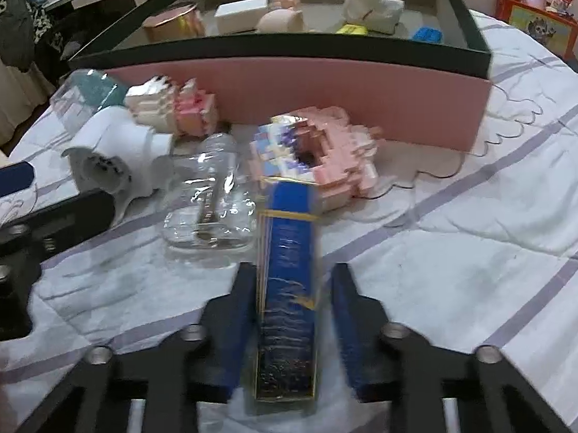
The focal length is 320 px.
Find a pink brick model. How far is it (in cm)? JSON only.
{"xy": [324, 154], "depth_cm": 14.0}
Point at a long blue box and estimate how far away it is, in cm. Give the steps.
Pixel: (288, 278)
Opposite edges: (257, 291), (319, 292)
Apparent size = sqrt((319 - 257)**2 + (292 - 291)**2) = 62 px
Actual size ~ 2.1 cm
Distance = focal length * actual size / apparent size = 320 * 2.1 / 62 = 10.8 cm
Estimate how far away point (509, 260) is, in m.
0.113
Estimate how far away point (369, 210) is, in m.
0.141
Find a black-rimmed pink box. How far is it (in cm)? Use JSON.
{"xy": [468, 40], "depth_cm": 14.8}
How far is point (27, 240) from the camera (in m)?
0.076
